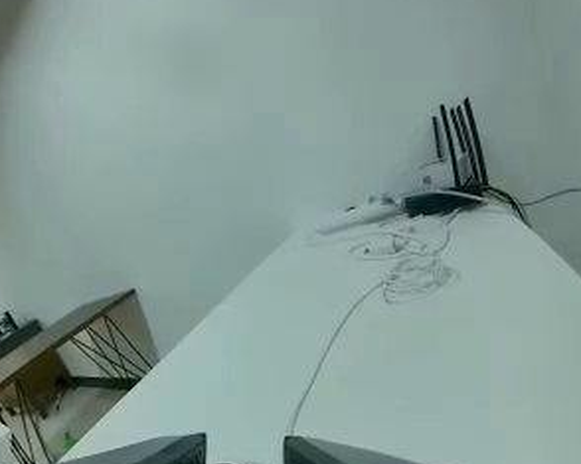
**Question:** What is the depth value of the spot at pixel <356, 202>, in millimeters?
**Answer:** I'd estimate 962 millimeters.

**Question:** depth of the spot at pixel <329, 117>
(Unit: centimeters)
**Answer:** The depth is 91.6 centimeters.

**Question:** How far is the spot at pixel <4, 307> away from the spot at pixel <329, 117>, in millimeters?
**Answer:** That's roughly 3007 millimeters.

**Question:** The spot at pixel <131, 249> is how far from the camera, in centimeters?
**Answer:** Around 130.0 centimeters.

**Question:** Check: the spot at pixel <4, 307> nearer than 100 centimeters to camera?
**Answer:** no

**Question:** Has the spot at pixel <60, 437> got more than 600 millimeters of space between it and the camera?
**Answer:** yes

